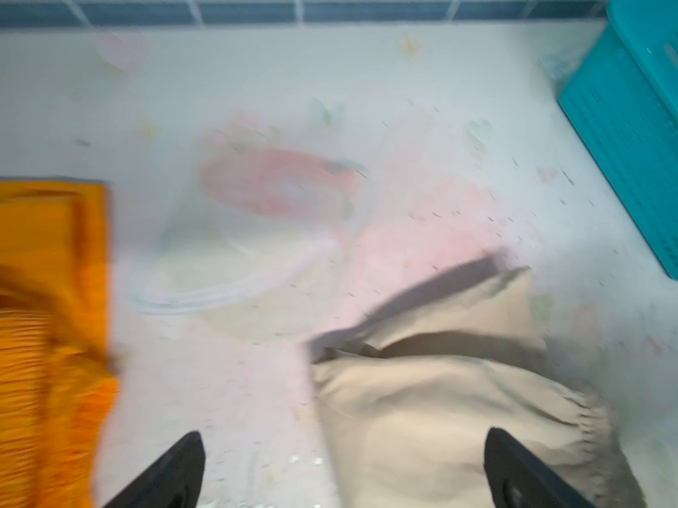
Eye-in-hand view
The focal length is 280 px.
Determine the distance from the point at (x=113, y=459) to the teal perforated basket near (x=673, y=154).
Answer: 63.3 centimeters
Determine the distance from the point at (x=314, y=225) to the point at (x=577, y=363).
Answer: 34.5 centimeters
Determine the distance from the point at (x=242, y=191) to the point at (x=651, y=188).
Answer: 48.5 centimeters
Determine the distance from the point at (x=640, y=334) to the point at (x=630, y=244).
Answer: 11.1 centimeters
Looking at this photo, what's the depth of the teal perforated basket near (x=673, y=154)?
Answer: 31.9 centimeters
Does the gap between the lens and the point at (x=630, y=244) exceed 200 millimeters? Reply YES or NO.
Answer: YES
